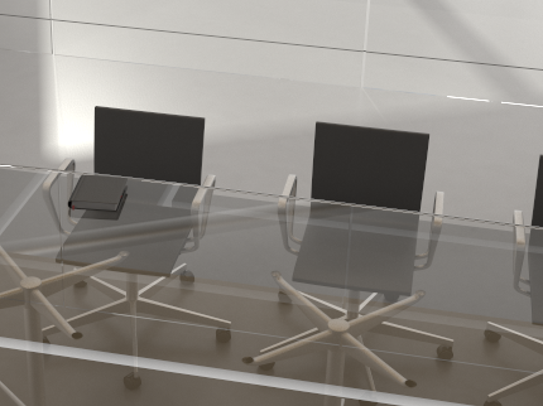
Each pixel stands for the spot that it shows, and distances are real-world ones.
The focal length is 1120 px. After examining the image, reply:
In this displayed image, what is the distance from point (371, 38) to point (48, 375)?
3857mm

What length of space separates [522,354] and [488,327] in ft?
0.47

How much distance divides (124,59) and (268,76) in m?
0.88

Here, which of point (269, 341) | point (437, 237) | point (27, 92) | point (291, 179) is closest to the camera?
point (269, 341)

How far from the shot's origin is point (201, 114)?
19.9 feet

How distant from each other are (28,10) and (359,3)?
6.50 feet

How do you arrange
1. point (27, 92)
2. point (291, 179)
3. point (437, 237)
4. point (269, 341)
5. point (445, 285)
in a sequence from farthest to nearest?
1. point (27, 92)
2. point (291, 179)
3. point (437, 237)
4. point (445, 285)
5. point (269, 341)

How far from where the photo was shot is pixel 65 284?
327 cm

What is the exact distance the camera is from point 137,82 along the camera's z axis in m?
6.41

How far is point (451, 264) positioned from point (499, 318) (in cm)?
30

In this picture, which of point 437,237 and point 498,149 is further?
point 498,149

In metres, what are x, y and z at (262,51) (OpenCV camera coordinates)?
(-0.06, -0.89, 6.48)

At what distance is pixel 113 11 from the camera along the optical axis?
653 centimetres

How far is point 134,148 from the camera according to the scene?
4.20 metres

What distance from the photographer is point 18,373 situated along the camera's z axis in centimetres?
291

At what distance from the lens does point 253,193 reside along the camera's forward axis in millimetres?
3796

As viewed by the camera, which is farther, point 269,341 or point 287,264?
point 287,264

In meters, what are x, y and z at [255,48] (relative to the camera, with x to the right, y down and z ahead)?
(-0.09, -0.90, 6.48)

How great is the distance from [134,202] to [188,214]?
197 mm

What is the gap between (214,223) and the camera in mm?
3608

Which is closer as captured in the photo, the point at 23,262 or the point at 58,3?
the point at 23,262

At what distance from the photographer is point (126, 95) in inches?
246

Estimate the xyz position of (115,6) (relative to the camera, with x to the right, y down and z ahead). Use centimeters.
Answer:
(-92, -115, 651)
